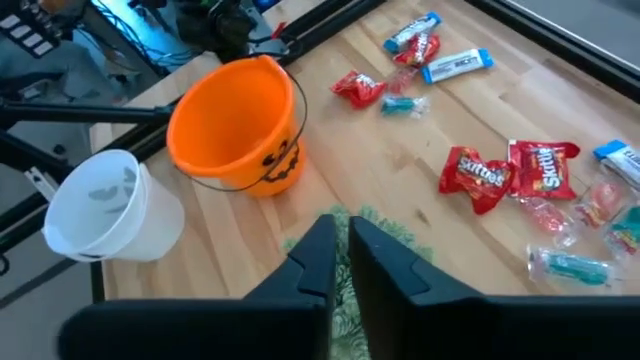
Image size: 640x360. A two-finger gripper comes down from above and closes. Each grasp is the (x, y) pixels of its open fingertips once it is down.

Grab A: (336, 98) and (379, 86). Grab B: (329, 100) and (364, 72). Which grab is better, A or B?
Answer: B

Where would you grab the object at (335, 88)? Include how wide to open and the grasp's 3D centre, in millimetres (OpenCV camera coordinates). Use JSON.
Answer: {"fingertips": [[342, 109], [372, 75]], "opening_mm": 74, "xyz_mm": [61, -133, 503]}

